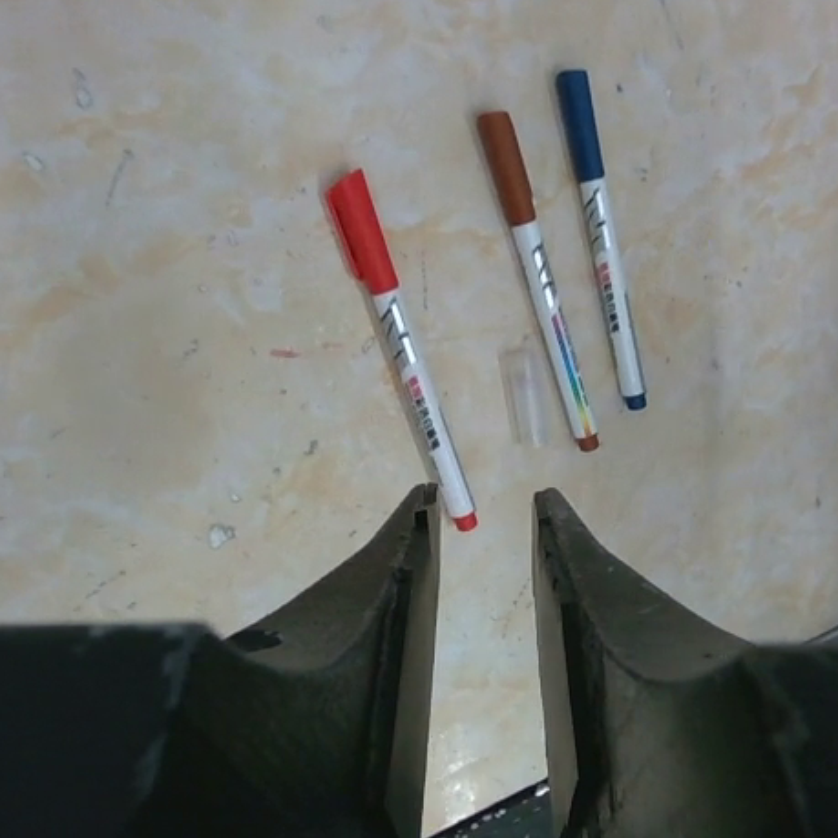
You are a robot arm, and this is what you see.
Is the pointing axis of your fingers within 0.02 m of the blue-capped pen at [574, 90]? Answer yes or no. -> no
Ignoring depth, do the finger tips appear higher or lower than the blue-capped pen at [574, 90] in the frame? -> lower
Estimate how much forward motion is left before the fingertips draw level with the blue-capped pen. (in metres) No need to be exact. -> 0.19 m
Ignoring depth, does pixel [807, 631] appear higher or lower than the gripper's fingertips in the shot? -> lower
